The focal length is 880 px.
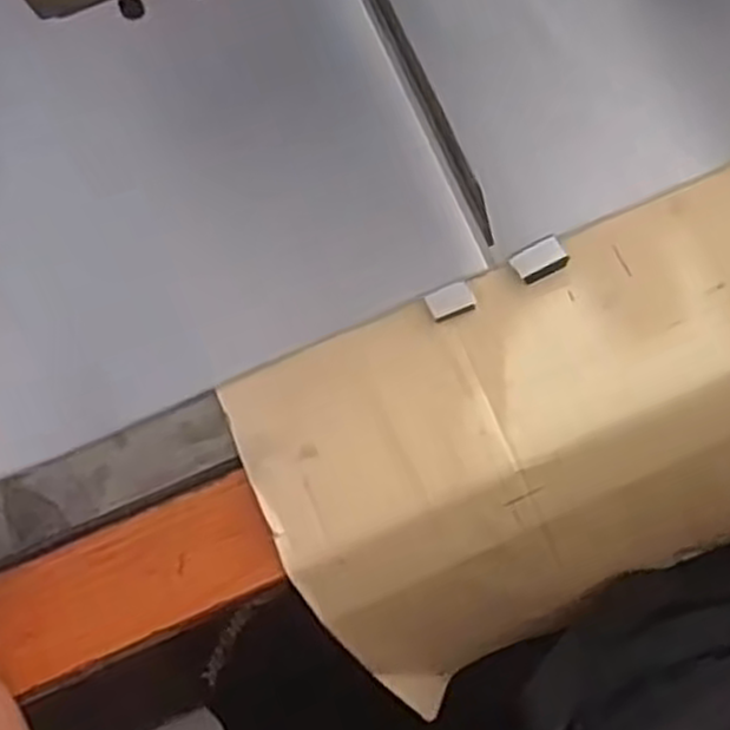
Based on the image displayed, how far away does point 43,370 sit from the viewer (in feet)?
1.354

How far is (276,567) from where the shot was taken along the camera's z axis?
37.5cm

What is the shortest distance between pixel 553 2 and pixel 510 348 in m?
0.178

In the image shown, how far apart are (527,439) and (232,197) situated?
191mm

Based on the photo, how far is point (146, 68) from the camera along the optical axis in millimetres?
463

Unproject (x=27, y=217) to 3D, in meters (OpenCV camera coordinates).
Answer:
(-0.147, -0.067, 0.431)

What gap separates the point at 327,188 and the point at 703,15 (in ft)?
0.654

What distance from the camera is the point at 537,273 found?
1.236ft

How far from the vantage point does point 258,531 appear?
37.8 centimetres

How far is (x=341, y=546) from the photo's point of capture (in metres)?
0.374

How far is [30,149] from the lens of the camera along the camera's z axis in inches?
17.35

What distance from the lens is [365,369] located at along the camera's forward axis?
1.270ft

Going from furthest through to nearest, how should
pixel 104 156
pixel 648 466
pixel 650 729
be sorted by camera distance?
pixel 104 156 → pixel 648 466 → pixel 650 729

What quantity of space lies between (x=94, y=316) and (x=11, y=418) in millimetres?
55

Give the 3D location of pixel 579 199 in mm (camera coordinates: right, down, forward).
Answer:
(98, -74, 386)

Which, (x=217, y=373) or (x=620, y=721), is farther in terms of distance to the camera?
(x=217, y=373)

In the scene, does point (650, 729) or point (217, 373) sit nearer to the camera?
point (650, 729)

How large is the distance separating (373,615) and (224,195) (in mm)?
212

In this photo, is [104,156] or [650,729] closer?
[650,729]

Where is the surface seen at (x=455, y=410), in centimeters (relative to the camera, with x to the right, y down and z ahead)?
(4.1, 1.9, 37.4)

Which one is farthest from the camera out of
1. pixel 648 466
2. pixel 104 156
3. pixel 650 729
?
pixel 104 156

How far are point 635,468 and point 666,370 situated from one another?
45 millimetres

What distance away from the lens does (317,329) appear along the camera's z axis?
412 millimetres
